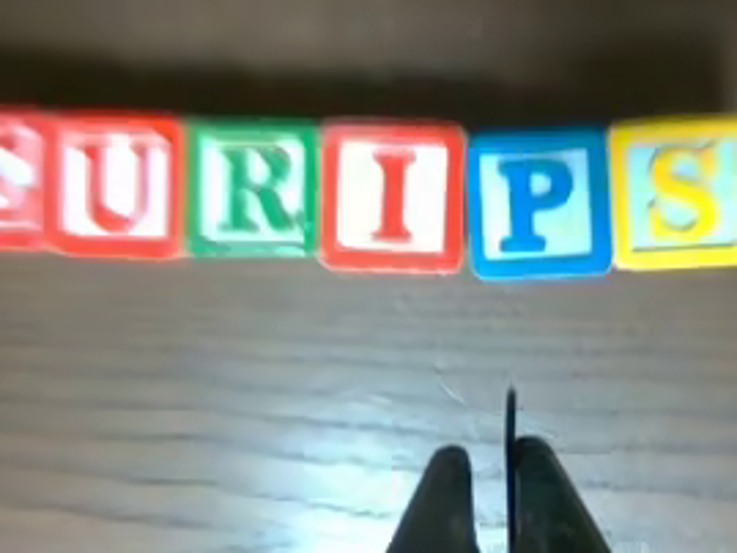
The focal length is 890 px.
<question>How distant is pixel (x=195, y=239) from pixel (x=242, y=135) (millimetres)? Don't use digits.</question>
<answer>Twenty-four millimetres.</answer>
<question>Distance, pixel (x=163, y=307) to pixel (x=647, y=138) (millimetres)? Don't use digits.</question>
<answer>One hundred twenty-seven millimetres.</answer>
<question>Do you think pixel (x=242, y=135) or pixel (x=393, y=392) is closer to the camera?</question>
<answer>Pixel (x=242, y=135).</answer>
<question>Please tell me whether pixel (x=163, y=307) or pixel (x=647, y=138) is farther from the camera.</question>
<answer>Pixel (x=163, y=307).</answer>
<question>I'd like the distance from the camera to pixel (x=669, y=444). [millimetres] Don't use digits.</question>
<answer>Two hundred twelve millimetres.</answer>
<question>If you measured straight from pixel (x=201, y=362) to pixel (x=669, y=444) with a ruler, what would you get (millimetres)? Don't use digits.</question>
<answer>One hundred seventeen millimetres.</answer>
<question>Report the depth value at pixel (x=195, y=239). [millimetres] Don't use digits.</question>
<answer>One hundred ninety-six millimetres.</answer>
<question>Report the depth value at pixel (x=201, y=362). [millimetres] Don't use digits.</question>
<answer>Two hundred thirty-two millimetres.</answer>
